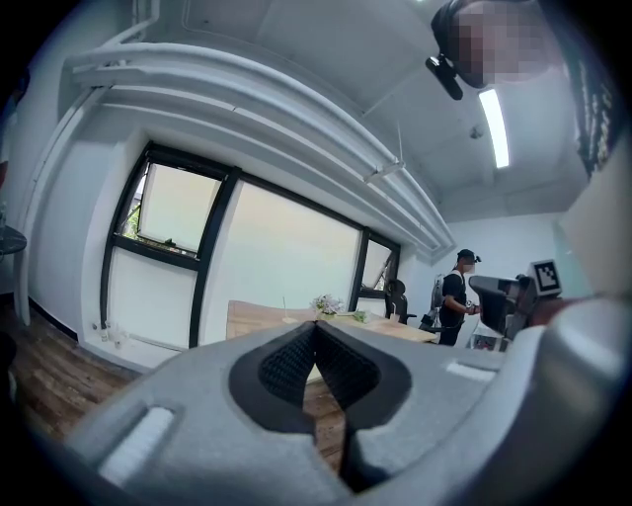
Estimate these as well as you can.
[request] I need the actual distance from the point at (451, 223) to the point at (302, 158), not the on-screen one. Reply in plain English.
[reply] The point at (302, 158) lies at a distance from the point at (451, 223) of about 3320 millimeters.
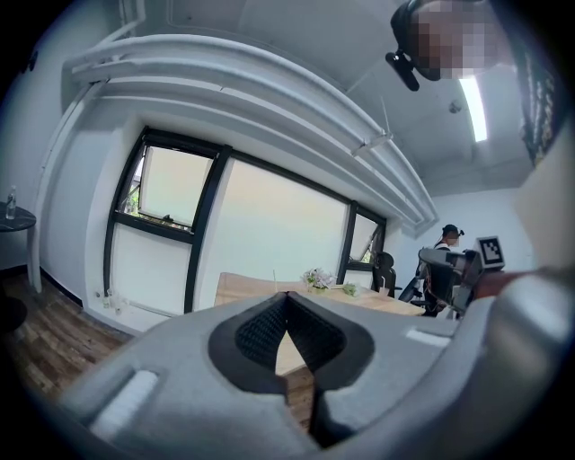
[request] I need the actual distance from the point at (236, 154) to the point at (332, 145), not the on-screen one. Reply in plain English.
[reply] The point at (332, 145) lies at a distance from the point at (236, 154) of about 921 millimeters.
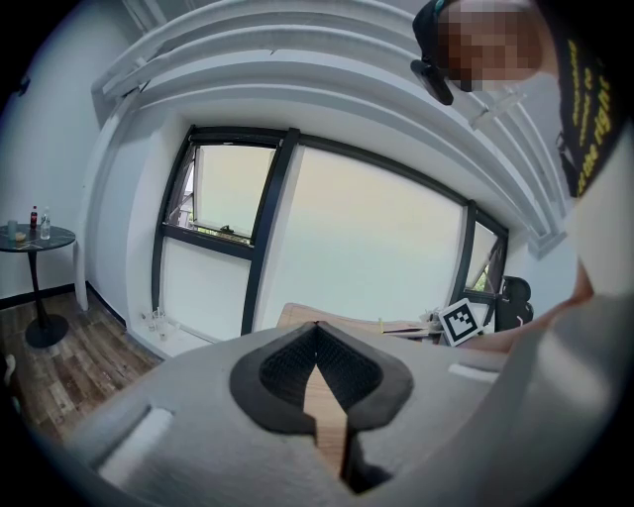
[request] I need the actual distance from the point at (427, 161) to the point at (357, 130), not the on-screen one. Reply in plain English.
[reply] The point at (357, 130) lies at a distance from the point at (427, 161) of about 540 millimeters.
